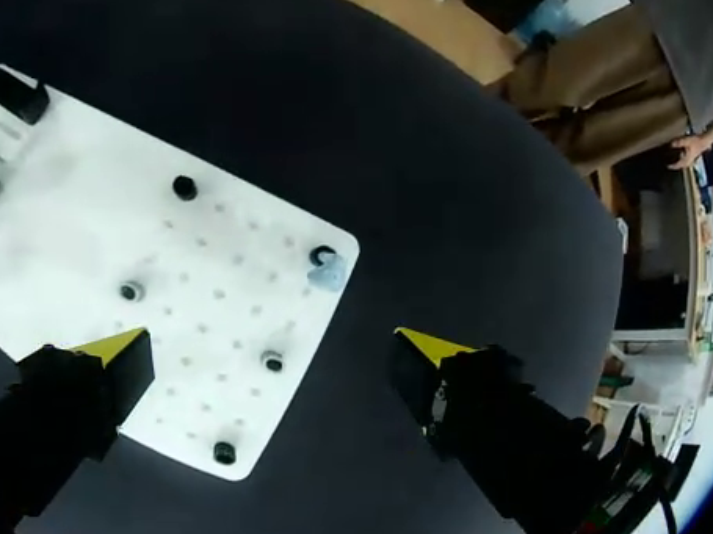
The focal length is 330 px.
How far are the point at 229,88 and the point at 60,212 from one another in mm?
127

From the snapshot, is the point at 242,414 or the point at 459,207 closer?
the point at 242,414

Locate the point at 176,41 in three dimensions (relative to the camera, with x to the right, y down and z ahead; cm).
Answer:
(-11.3, -14.7, 15.6)

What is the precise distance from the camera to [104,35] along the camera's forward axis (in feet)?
0.441

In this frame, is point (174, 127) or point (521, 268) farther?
point (521, 268)

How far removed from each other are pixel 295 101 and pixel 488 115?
0.170m

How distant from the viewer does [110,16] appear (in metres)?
0.135

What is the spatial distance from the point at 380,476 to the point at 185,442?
0.128 meters

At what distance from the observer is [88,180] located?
13.2cm

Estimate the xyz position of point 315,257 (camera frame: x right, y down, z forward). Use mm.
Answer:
(-21, -5, 173)

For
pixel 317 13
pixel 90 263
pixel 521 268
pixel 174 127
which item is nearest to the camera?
pixel 90 263

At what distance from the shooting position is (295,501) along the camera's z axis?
0.174m

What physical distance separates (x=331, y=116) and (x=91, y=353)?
184mm

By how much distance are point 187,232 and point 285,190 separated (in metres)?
0.060

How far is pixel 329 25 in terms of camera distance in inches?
7.86

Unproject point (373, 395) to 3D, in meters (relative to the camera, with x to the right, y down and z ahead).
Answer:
(0.013, 0.079, 0.195)

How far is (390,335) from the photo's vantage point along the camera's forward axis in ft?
0.659

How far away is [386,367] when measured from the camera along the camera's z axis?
0.654 ft

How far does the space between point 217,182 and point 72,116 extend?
4.11 inches

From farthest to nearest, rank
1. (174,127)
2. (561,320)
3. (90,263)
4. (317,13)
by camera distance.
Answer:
(561,320), (317,13), (174,127), (90,263)

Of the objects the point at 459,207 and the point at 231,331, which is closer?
the point at 231,331

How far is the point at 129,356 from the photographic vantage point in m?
0.079

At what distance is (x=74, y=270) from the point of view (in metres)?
0.128
